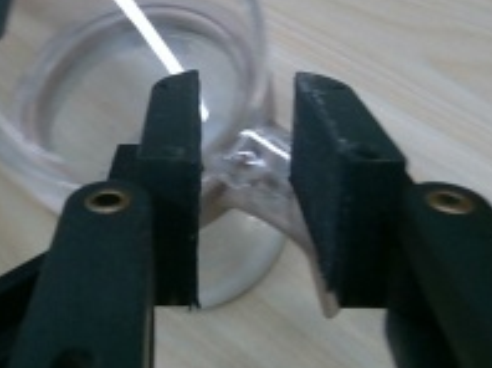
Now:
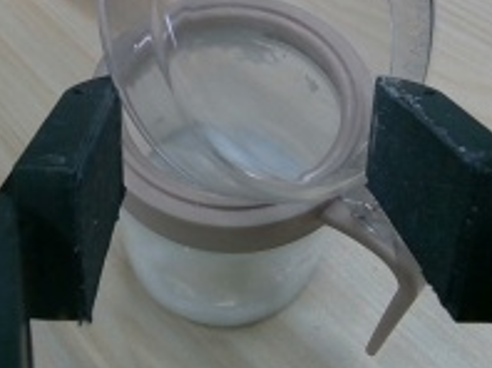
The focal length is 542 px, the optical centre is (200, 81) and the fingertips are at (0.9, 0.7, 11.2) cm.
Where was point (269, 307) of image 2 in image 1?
[242, 283]
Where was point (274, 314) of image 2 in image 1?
[248, 289]
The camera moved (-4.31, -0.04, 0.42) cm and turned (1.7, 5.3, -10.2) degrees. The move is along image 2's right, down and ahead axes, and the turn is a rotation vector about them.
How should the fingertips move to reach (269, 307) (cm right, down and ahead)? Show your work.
Match in image 1: (242, 283)
Lens distortion: small
With the camera's turn undone = (242, 283) rotated by (-1.7, -5.3, 10.2) degrees = (154, 301)
Disparity in x = 154 - 269 = -115 px
Pixels from centre = 154 - 200 = -46 px
Depth = (focal length * move right - pixels from centre * move ahead) / disparity = (542 * (-4.31) - (-46) * 0.42) / (-115) = (-2336.02 - (-19.32)) / (-115) = -2316.7 / (-115) = 20.1 cm
Right of the camera = (x - centre x) * depth / focal length = (269 - 200) * 20.1 / 542 = 2.6 cm
Down from the camera = (y - centre y) * depth / focal length = (307 - 81) * 20.1 / 542 = 8.4 cm
From the fingertips = (right, down, depth) - fingertips = (2.6, 8.4, 20.1) - (0.9, 0.7, 11.2) = (1.7, 7.7, 8.9) cm
Would the fingertips close on that exact spot? no
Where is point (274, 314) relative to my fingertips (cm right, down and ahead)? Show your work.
Match in image 1: (248, 289)
Lens distortion: small
With the camera's turn undone = (248, 289) rotated by (-1.7, -5.3, 10.2) degrees = (159, 308)
Disparity in x = 159 - 274 = -115 px
Pixels from centre = 159 - 200 = -41 px
Depth = (focal length * move right - pixels from centre * move ahead) / disparity = (542 * (-4.31) - (-41) * 0.42) / (-115) = (-2336.02 - (-17.22)) / (-115) = -2318.8 / (-115) = 20.2 cm
Right of the camera = (x - centre x) * depth / focal length = (274 - 200) * 20.2 / 542 = 2.8 cm
Down from the camera = (y - centre y) * depth / focal length = (314 - 81) * 20.2 / 542 = 8.7 cm
From the fingertips = (right, down, depth) - fingertips = (2.8, 8.7, 20.2) - (0.9, 0.7, 11.2) = (1.9, 8.0, 9.0) cm
Would the fingertips close on that exact spot? no
